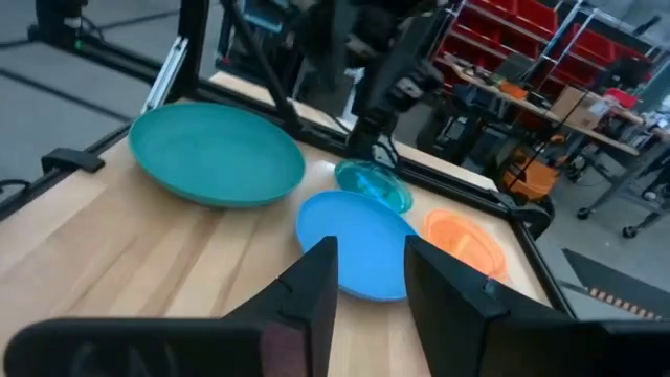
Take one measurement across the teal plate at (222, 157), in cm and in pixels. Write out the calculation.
Real size ≈ 23.4 cm
Opposite edges: (130, 144), (303, 166)
Size in the image = √((303 - 130)² + (166 - 144)²) = 174 px
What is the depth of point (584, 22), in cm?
375.8
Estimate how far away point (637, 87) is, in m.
3.622
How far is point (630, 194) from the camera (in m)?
3.243
